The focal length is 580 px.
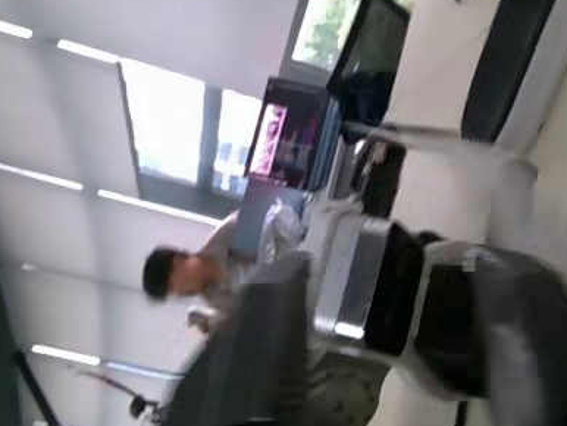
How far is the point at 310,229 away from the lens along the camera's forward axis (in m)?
0.18

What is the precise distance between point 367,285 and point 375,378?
5.59 inches

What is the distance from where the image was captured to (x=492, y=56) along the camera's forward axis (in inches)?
15.89

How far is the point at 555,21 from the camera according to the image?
0.33m

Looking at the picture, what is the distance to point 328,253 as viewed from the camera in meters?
0.18

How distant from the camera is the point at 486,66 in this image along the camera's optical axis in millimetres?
408

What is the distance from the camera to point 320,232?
0.18 meters

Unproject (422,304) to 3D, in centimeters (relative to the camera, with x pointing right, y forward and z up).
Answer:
(4.9, 19.7, -3.2)

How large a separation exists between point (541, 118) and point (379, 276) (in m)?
0.24

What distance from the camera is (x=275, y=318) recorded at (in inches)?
3.04

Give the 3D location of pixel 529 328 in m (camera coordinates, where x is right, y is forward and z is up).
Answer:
(0.032, 0.071, -0.015)

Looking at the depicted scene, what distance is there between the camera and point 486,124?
0.38 metres

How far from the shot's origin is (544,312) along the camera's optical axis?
0.07 metres

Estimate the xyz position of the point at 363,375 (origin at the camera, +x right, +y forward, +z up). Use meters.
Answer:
(0.042, 0.291, -0.083)
